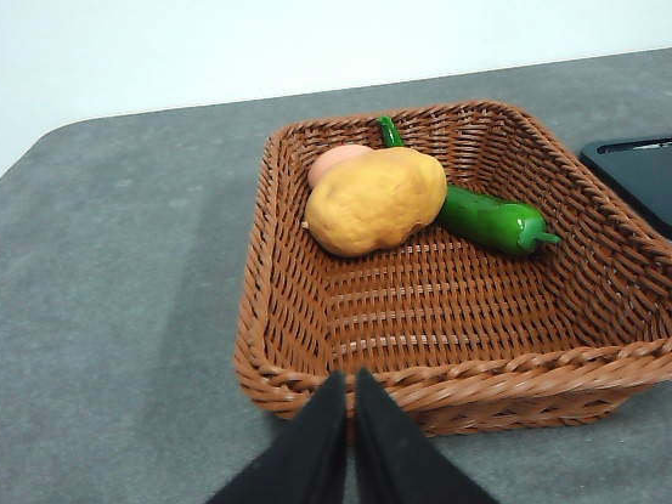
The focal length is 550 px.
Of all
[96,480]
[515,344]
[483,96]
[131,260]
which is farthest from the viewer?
[483,96]

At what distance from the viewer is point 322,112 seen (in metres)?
0.64

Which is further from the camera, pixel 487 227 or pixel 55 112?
pixel 55 112

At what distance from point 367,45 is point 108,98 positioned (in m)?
0.32

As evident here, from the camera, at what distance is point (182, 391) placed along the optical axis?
0.945 feet

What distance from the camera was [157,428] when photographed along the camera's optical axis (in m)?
0.27

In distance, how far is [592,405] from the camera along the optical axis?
0.760ft

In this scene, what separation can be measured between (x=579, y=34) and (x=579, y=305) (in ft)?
1.82

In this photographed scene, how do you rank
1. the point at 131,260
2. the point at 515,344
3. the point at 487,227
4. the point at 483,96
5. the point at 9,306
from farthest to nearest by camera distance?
the point at 483,96 > the point at 131,260 > the point at 9,306 > the point at 487,227 > the point at 515,344

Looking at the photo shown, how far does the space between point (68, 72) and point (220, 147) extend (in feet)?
0.76

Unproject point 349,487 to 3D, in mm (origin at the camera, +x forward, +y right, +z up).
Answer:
(230, 6, -98)

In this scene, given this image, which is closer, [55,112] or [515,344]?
[515,344]

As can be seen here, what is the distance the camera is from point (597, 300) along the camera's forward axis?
0.897 feet

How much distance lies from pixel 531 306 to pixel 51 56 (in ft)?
2.00

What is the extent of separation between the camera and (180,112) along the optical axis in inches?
27.33

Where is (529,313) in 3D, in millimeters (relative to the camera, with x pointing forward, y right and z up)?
(299, 106, -34)

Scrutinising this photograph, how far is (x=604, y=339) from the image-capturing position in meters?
0.26

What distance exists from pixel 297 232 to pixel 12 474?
0.18 m

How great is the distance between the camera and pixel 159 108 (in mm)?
692

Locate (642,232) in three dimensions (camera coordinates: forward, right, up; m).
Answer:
(0.256, 0.143, 0.009)

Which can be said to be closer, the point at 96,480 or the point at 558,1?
the point at 96,480

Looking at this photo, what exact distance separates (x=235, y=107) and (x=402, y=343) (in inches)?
19.06

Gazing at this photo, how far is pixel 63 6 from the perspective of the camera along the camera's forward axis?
621mm
